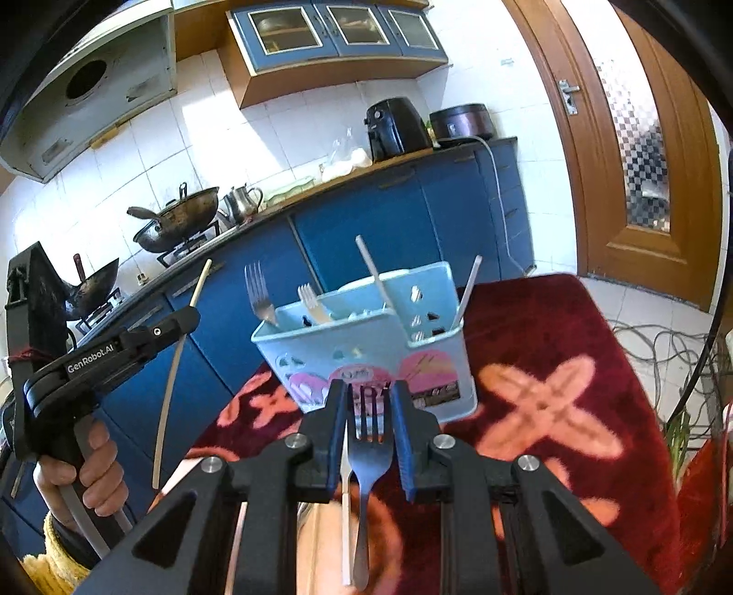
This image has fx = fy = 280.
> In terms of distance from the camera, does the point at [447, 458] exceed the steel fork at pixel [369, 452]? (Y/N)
N.
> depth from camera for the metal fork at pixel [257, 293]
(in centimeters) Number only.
28.0
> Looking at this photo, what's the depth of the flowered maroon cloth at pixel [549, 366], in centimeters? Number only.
26.1
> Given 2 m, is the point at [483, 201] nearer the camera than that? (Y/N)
Y.
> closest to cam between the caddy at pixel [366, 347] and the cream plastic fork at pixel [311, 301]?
caddy
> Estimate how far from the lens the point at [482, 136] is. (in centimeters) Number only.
107.2
